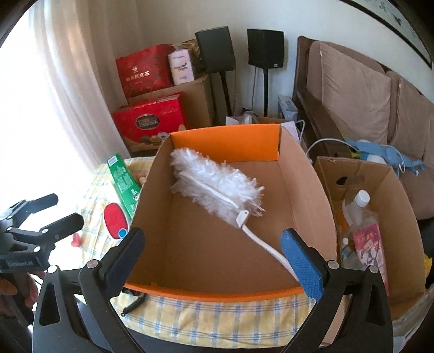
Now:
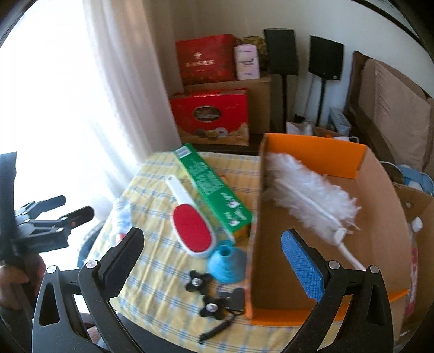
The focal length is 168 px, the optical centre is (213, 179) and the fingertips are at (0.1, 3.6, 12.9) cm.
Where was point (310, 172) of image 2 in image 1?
[205, 161]
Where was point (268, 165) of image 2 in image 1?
[171, 160]
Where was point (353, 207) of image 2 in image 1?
[252, 188]
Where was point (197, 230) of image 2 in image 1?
[118, 221]
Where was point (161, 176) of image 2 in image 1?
[102, 184]
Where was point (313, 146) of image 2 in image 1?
[222, 135]
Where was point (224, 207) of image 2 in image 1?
[132, 200]
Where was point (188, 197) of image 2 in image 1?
[117, 197]
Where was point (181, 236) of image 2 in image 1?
[107, 227]
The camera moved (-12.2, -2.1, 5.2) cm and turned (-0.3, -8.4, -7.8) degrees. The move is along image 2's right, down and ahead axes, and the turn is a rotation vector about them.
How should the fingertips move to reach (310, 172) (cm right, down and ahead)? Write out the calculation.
Match in image 1: (205, 161)
Lens distortion: too large to triangulate
Depth by eye ≈ 24.8 cm
Right of the camera ≈ 16.2 cm
Down from the camera ≈ -1.2 cm
From the fingertips = (right, down, depth) - fingertips = (16.2, -1.2, 24.8) - (0.1, 3.6, 12.9) = (16.1, -4.8, 11.9) cm
Between the fingers? no
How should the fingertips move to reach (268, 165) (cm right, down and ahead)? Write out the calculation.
Match in image 1: (171, 160)
Lens distortion: small
Corrected for the turn = (171, 160) rotated by (0.3, 8.4, 7.8) degrees = (199, 156)
Parallax in x = 199 - 268 = -69 px
Pixels from centre = 199 - 213 = -14 px
Depth = (focal length · move right - pixels from centre · move ahead) / parallax = (168 · (-12.2) - (-14) · 5.2) / (-69) = (-2049.6 - (-72.8)) / (-69) = -1976.8 / (-69) = 28.6 cm
Right of the camera ≈ 9.7 cm
Down from the camera ≈ -2.6 cm
From the fingertips = (right, down, depth) - fingertips = (9.7, -2.6, 28.6) - (0.1, 3.6, 12.9) = (9.6, -6.2, 15.7) cm
Between the fingers? no
